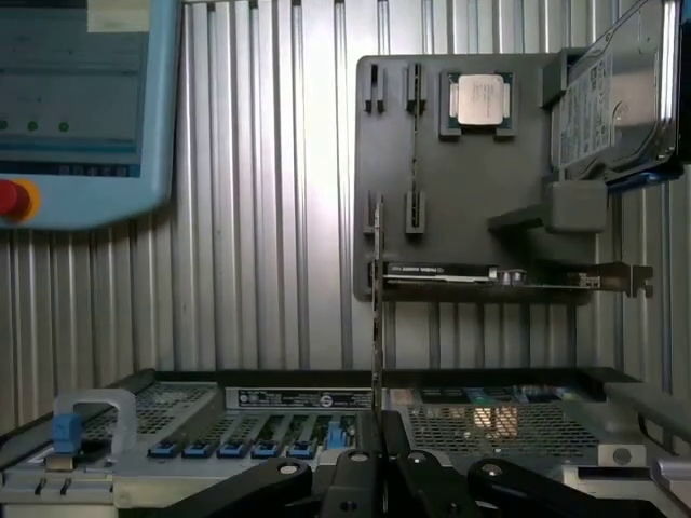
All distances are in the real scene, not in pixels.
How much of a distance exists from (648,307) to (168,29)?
482 millimetres

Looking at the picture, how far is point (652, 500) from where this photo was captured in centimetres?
22.1

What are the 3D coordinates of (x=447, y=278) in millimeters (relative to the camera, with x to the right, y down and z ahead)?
(73, 11, 300)

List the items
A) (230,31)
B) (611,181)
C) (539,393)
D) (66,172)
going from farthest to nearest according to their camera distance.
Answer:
(230,31) → (66,172) → (539,393) → (611,181)

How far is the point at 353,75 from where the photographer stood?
0.384 meters

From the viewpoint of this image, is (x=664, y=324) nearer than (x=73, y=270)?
Yes

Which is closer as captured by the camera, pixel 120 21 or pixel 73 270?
pixel 120 21

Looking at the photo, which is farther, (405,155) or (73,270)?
(73,270)

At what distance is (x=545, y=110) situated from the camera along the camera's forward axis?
36.4 centimetres

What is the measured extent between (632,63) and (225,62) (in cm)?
32.2

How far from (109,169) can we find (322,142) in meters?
0.186

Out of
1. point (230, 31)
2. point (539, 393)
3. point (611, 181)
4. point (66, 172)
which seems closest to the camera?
point (611, 181)

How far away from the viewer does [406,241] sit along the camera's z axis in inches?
14.69

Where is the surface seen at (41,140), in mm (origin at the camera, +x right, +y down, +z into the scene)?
(-267, -109, 370)

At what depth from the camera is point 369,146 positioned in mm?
375

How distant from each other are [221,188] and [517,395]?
0.313 meters

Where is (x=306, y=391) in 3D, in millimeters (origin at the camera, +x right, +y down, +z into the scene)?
(-34, 112, 373)

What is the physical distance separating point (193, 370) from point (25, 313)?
17.6 cm

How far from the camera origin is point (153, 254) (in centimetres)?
40.0

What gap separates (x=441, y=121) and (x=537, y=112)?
8.5 centimetres

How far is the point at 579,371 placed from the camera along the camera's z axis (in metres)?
0.356

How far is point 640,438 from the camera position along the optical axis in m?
0.243

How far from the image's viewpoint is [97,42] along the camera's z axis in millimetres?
369
